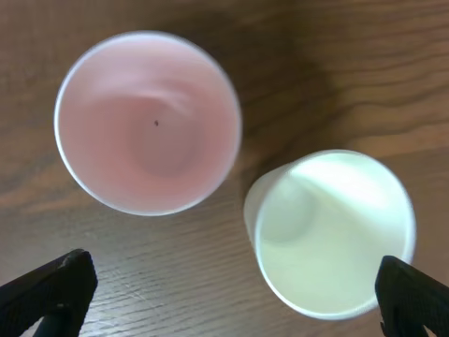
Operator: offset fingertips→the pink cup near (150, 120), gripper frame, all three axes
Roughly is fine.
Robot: 6 cm left, 1 cm up, 13 cm forward
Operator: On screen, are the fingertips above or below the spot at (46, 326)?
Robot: above
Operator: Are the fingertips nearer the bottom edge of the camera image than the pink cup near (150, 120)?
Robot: yes
